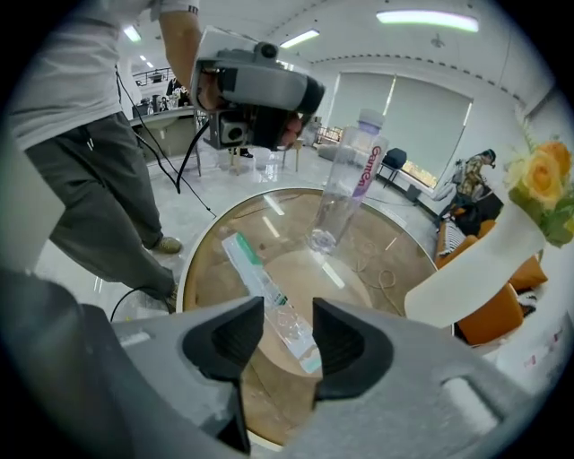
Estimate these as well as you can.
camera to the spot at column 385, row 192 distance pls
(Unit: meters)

Estimated at 2.111 meters.

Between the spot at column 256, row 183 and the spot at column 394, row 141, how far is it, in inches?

That's roughly 129.6 inches.

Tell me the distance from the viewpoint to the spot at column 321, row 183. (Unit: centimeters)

About 171.7 centimeters.

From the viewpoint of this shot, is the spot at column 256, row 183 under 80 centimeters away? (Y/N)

N

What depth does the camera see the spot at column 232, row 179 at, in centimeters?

Around 138.3 centimeters.

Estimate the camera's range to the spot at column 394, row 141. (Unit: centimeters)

Looks like 228.4 centimeters.

